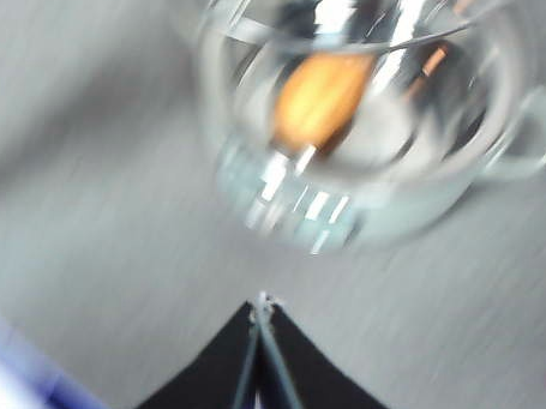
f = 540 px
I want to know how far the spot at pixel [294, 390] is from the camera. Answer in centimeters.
8.7 centimeters.

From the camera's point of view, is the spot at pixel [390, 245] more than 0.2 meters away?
Yep.

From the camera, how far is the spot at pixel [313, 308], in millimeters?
472 millimeters.

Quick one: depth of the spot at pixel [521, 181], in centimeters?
51.3 centimeters.

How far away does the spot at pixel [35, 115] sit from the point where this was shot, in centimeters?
53.1 centimeters.

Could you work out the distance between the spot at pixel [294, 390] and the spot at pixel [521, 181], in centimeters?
48.6 centimeters.

